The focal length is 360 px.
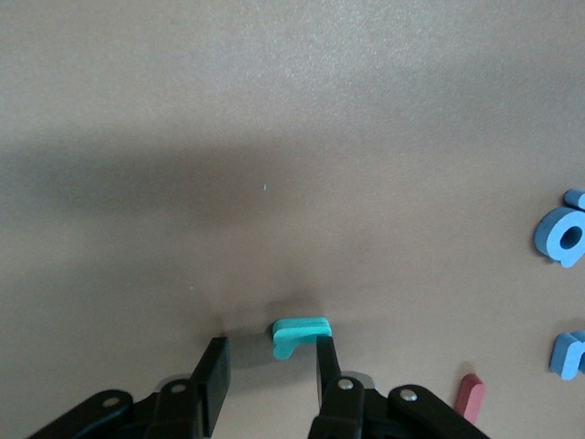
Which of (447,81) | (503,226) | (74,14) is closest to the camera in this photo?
(74,14)

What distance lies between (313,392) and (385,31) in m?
0.162

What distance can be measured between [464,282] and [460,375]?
0.183ft

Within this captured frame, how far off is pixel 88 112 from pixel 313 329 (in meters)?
0.122

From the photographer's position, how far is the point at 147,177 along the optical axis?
13.2cm

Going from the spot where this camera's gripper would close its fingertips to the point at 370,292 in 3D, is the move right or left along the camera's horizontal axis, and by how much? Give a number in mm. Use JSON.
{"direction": "right", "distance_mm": 44}

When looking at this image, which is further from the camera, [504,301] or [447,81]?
[504,301]

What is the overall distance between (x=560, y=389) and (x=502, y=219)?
0.118 meters

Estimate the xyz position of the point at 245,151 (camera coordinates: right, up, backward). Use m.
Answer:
(-0.019, 0.027, -0.134)

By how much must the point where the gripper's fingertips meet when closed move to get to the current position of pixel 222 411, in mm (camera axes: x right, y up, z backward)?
(-25, -28, -6)

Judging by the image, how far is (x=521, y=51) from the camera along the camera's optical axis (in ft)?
0.447

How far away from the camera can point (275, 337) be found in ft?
0.504

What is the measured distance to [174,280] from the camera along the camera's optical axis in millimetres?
146

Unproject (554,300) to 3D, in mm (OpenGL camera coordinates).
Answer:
(131, -39, -178)

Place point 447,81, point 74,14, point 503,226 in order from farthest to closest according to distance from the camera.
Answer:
point 503,226 → point 447,81 → point 74,14

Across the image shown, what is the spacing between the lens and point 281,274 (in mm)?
152

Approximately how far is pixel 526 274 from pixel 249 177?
14.0cm

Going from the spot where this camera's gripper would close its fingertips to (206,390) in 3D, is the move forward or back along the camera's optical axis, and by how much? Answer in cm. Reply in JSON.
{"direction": "back", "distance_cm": 4.2}

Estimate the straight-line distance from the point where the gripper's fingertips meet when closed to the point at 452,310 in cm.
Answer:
8.9

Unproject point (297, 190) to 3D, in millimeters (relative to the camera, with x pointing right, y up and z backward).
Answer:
(1, 13, -141)

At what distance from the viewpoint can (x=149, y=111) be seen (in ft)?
0.409

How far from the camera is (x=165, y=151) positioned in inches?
5.11

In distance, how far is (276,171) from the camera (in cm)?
13.8

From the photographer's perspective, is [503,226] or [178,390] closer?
[178,390]

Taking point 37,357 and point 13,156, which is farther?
point 37,357

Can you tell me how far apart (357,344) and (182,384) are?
85mm

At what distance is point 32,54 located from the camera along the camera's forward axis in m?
0.115
